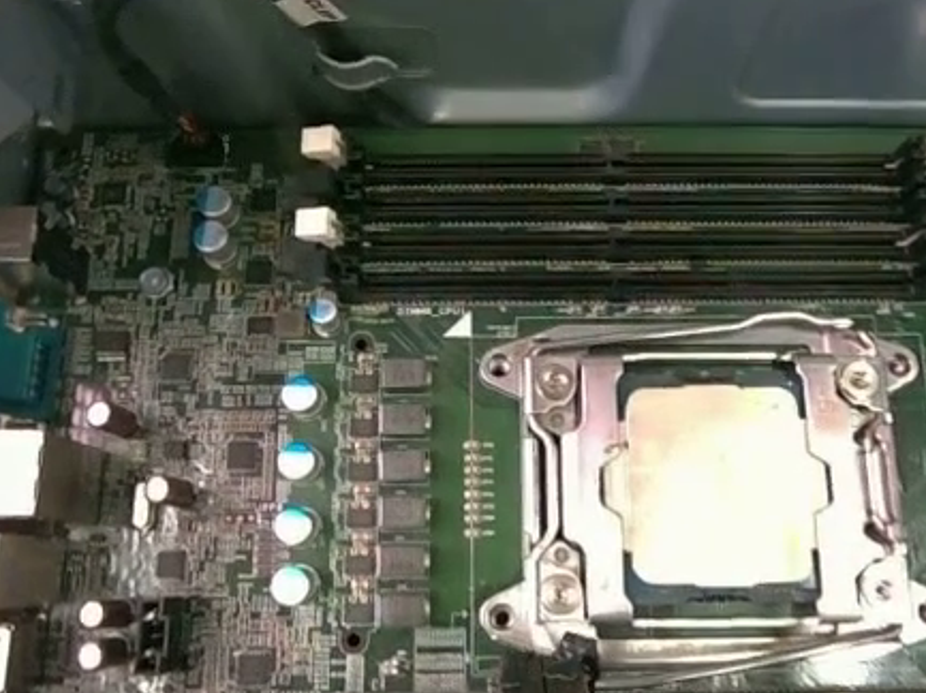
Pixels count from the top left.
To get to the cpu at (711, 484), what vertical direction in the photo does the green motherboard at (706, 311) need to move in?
Down.
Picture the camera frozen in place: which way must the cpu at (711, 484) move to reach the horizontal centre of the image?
Left.
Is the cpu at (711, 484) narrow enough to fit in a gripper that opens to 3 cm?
No.
